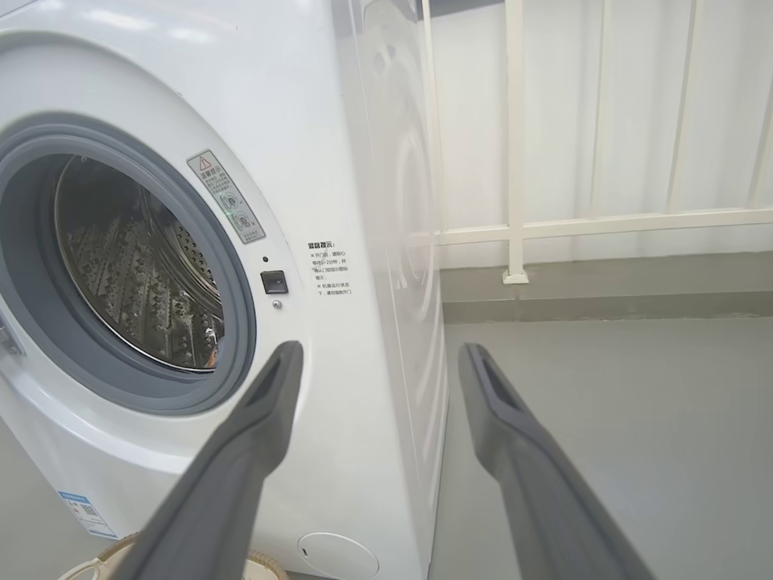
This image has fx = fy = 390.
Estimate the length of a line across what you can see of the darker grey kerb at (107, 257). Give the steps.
Physical span ~ 33.0 cm
Opposite edges: (5, 133), (224, 398)
Apparent span = sqrt((224 - 5)**2 + (398 - 133)**2) = 344 px
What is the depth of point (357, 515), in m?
0.458
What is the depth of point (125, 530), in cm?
63.0
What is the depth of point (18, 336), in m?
0.491
